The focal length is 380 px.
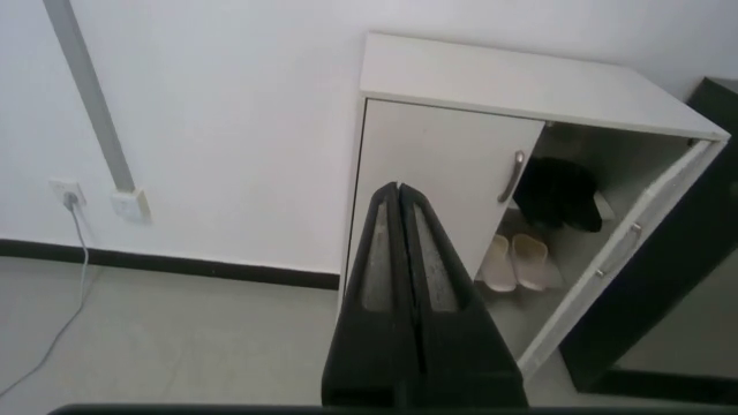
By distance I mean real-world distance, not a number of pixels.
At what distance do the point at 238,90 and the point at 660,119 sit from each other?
45.6cm

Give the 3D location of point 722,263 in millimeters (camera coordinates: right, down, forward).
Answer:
(395, 57, 412)

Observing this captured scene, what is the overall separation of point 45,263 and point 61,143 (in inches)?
12.24

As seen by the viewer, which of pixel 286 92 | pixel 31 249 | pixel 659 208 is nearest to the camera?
pixel 659 208

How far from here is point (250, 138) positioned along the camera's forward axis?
52.2 centimetres

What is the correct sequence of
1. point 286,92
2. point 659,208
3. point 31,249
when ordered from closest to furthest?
point 659,208 < point 286,92 < point 31,249

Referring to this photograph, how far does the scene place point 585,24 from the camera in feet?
1.442

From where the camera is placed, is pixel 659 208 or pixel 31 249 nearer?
pixel 659 208

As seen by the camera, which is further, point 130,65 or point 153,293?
point 153,293

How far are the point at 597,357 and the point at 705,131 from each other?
39.4 cm

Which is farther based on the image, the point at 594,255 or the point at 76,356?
the point at 76,356

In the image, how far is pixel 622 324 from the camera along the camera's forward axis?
0.529 metres

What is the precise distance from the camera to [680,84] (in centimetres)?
48.7

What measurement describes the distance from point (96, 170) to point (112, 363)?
1.017 ft

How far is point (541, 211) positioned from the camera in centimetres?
41.7

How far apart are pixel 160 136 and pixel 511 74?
17.94 inches

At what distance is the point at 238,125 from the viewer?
509 millimetres

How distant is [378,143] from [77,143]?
463mm

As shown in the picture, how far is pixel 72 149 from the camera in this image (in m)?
0.527

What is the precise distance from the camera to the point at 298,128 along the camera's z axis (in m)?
0.513

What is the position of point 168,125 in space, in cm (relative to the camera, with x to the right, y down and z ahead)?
(-27.0, -11.8, 50.8)

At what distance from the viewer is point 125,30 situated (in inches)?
17.15

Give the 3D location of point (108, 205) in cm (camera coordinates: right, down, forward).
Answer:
(-40.7, -0.9, 58.7)
